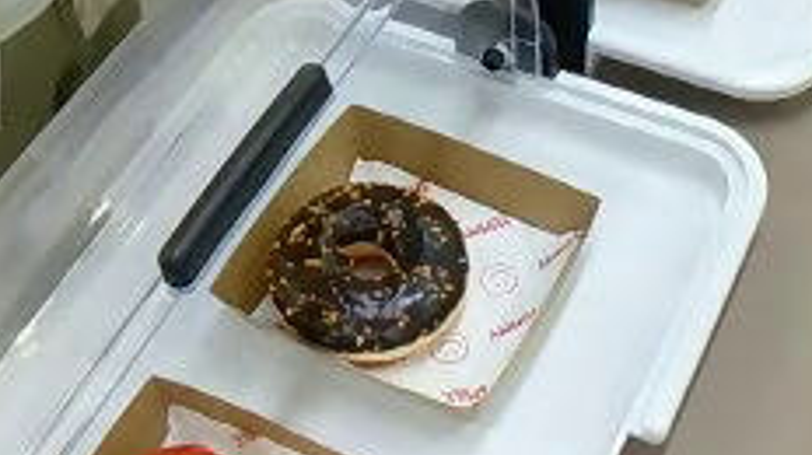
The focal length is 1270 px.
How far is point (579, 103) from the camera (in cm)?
65.5
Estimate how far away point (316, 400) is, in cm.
55.8
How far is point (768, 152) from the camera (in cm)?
66.7
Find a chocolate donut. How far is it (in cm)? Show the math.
Pixel: (365, 264)
Opposite edges: (277, 239), (459, 300)
Apparent size = √((459 − 277)² + (300 − 239)²) = 192 px
Actual size ≈ 9.1 cm
Distance = focal length × actual size ÷ apparent size = 1270 × 9.1 ÷ 192 = 60.2 cm
